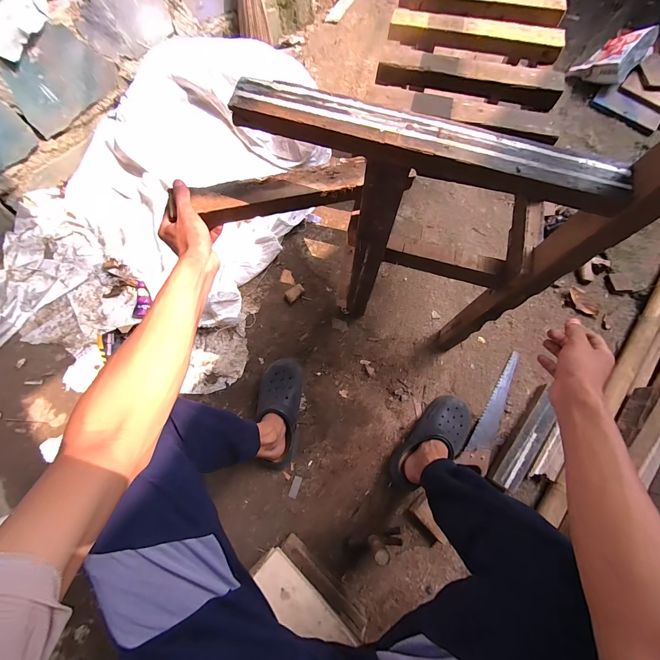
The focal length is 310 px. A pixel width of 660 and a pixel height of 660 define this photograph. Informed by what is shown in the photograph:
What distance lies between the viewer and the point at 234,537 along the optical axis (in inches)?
29.69

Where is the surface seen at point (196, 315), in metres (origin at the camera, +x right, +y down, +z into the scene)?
(-0.177, -0.020, 0.409)

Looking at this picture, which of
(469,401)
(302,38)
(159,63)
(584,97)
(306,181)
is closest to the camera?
(306,181)

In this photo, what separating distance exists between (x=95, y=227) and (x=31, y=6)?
1.710 feet

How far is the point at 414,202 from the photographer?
102.6 cm

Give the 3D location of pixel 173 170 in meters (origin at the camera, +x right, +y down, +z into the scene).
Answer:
(-0.512, -0.524, 1.012)

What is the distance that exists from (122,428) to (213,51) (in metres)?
1.226

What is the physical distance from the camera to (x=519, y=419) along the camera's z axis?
816 millimetres

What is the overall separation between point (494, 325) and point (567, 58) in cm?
121.8

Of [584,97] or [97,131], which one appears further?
[584,97]

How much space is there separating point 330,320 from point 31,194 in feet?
3.308

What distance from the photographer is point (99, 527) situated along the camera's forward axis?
0.258 metres

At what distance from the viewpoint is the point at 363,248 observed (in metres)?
0.570

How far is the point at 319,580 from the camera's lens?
667mm

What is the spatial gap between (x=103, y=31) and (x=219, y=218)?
36.14 inches

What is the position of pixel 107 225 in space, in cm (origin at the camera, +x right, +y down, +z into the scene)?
(-67.9, -32.0, 94.3)

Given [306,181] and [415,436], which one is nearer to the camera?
[306,181]

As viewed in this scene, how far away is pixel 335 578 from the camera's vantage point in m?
0.734

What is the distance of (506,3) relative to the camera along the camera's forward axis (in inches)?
26.61

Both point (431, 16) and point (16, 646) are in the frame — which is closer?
point (16, 646)

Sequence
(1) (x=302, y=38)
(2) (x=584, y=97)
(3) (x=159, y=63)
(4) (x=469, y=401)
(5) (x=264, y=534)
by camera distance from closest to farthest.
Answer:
(5) (x=264, y=534)
(4) (x=469, y=401)
(3) (x=159, y=63)
(2) (x=584, y=97)
(1) (x=302, y=38)

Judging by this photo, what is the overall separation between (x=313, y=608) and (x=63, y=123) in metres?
1.403

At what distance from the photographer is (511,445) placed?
2.573 ft
